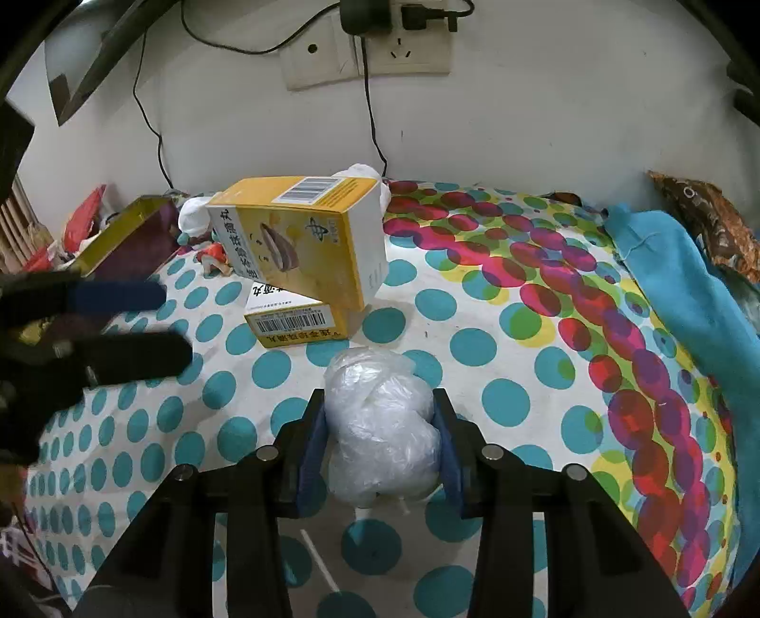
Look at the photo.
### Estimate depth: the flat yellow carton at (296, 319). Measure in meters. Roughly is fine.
0.14

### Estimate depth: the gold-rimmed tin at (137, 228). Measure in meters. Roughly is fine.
0.21

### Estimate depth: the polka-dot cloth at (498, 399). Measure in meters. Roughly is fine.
0.12

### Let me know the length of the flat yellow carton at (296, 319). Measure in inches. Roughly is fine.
2

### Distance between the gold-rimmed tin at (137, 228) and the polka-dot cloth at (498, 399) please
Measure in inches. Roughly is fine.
13

